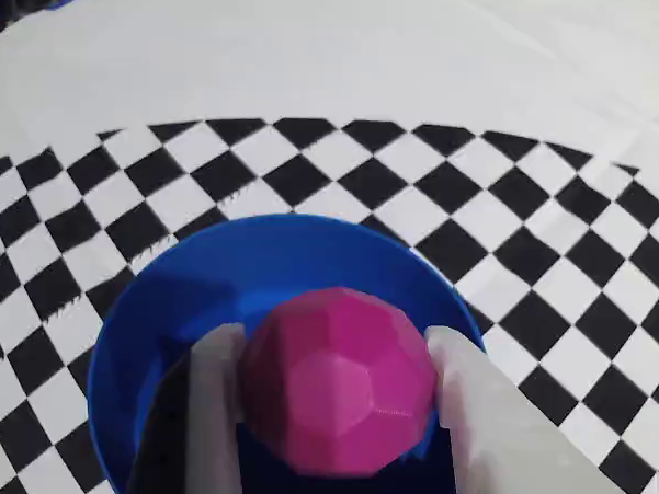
Let me know the depth of the pink ball @ column 339, row 379. Answer: ~9.6 centimeters
Taking depth into account, what's the distance between the pink ball @ column 339, row 379 and the surface at column 19, row 69? Answer: ~27.3 centimeters
Can you measure the surface at column 7, row 61 to the surface at column 441, row 116? Answer: ~24.1 centimeters
How far from the camera would you say the surface at column 441, row 116 is? Answer: ~24.6 centimeters
Could you tell me how far apart the surface at column 241, row 204 and the surface at column 405, row 231 really are? Answer: ~6.0 centimeters
